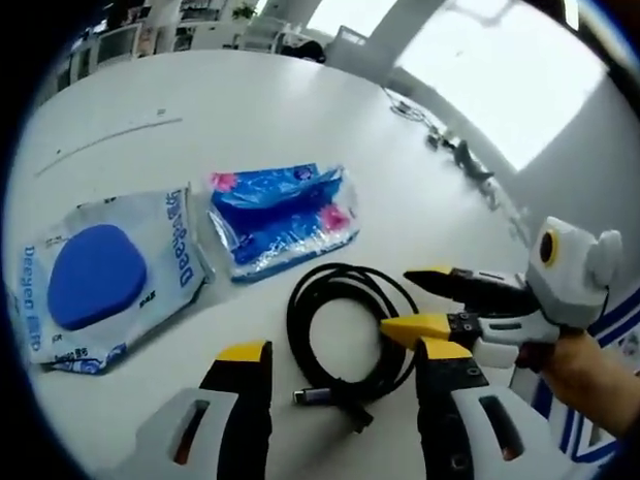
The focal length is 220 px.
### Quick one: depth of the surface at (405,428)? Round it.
Approx. 0.13 m

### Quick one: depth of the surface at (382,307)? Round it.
Approx. 0.19 m

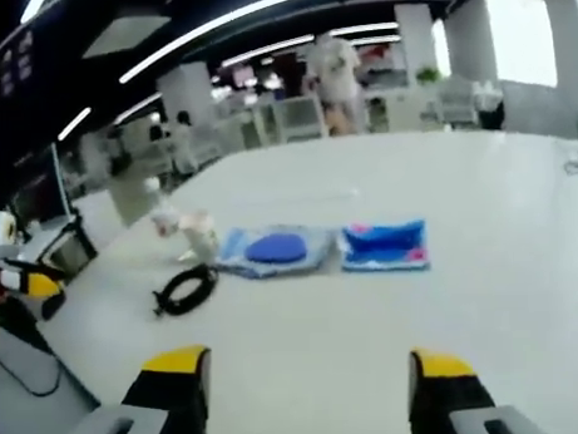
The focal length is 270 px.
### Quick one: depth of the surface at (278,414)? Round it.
Approx. 0.21 m

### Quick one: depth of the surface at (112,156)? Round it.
Approx. 4.28 m

